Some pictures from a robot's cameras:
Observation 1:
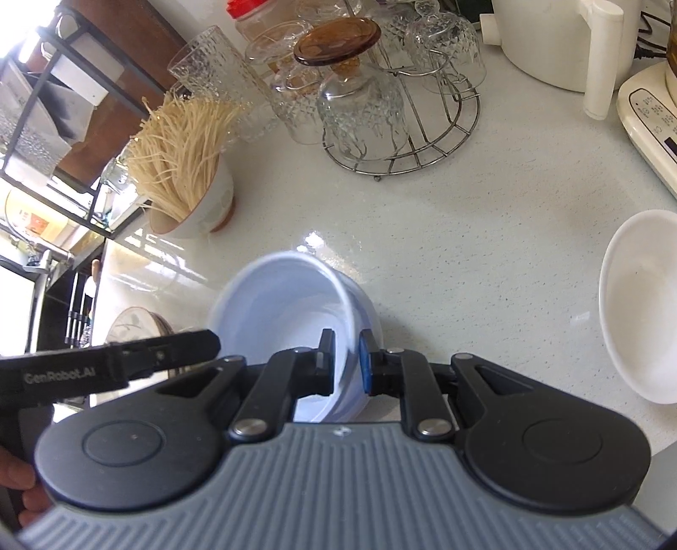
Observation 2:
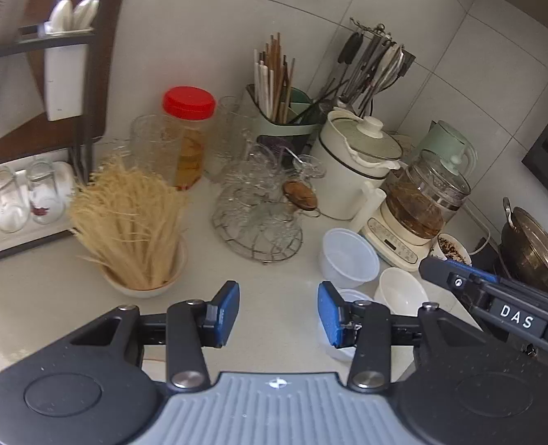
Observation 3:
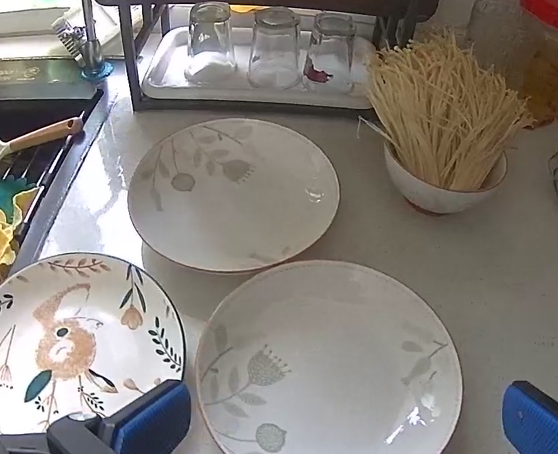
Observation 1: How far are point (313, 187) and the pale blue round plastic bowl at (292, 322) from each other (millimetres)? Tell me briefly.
Straight line: 159 mm.
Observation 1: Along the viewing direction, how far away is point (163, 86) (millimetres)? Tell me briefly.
Approximately 357 mm.
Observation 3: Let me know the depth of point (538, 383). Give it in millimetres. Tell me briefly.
It's roughly 360 mm from the lens.
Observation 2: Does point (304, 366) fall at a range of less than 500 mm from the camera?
Yes.
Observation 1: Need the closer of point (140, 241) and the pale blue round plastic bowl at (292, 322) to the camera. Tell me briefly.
The pale blue round plastic bowl at (292, 322) sits closer.
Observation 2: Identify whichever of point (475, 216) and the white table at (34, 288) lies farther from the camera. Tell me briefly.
Point (475, 216), by depth.
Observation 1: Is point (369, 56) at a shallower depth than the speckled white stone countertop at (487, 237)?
Yes.
